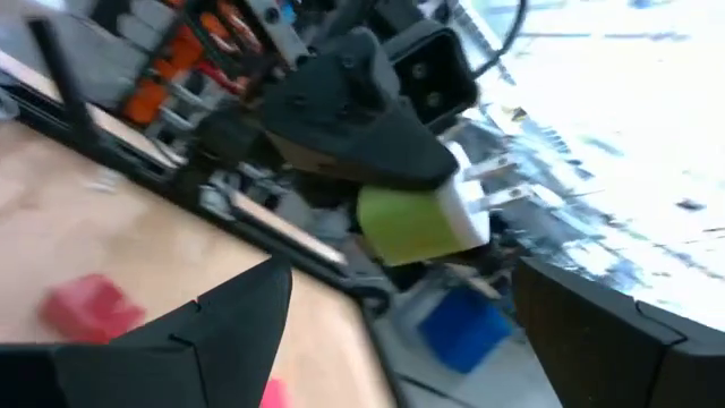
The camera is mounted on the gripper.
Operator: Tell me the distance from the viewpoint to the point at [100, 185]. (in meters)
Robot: 0.473 metres.
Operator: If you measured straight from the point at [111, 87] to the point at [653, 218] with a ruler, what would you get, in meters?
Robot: 4.575 metres.
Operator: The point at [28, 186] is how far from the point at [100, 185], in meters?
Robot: 0.085 metres.
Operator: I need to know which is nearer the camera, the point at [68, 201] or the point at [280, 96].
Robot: The point at [280, 96].
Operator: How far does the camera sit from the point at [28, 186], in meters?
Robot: 0.390 metres.
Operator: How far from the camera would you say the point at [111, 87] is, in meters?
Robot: 2.172 metres.
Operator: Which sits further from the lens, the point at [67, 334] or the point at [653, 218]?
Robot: The point at [653, 218].
